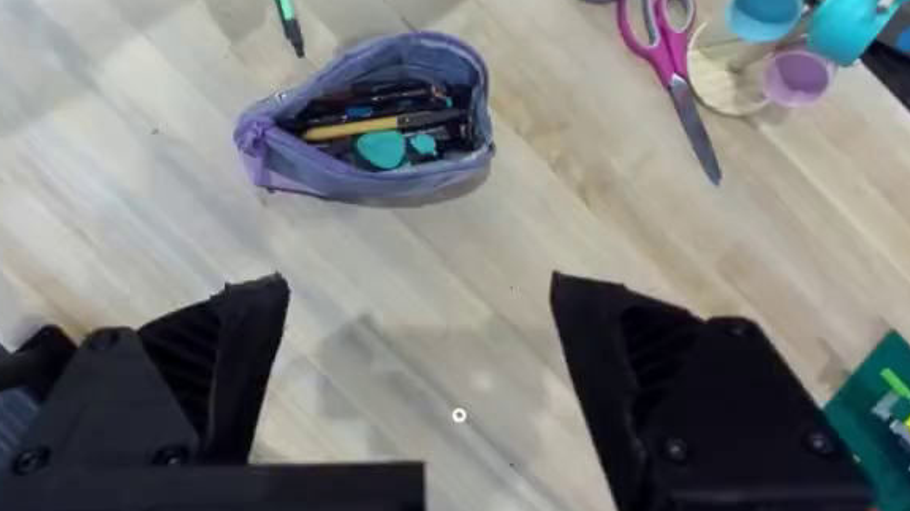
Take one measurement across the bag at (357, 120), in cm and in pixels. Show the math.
Real span ≈ 20.5 cm
Edges: (235, 131), (486, 109)
Span in pixels = √((486 - 235)² + (131 - 109)²) = 252 px
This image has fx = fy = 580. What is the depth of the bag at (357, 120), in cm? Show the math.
Depth = focal length × real span / span in pixels = 580 × 20.5 / 252 = 47.2 cm
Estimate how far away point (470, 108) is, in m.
0.50
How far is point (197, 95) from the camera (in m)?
0.52
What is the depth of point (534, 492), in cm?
52.8
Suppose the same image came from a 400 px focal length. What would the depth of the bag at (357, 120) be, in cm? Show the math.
Depth = focal length × real span / span in pixels = 400 × 20.5 / 252 = 32.5 cm
